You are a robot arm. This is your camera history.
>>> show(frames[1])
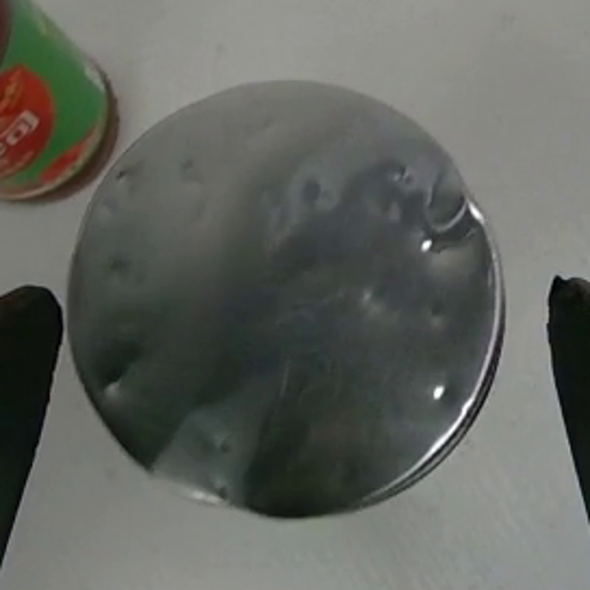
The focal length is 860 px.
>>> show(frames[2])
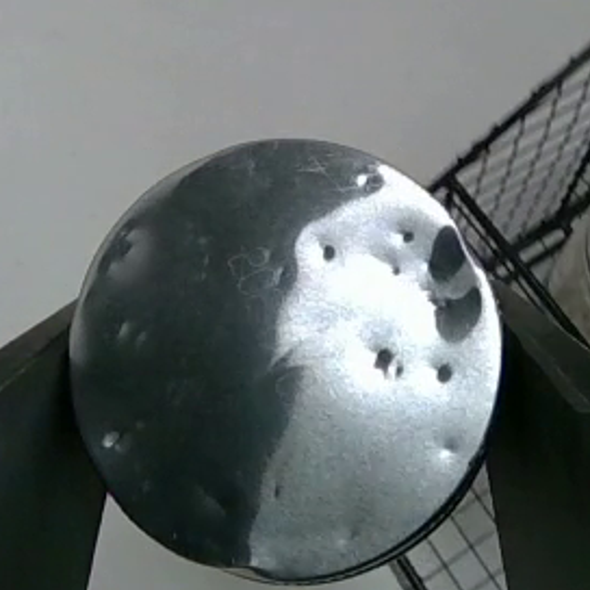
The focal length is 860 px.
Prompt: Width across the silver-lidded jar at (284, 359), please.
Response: Something like 56 mm.

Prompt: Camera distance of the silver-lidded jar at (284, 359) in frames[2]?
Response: 110 mm.

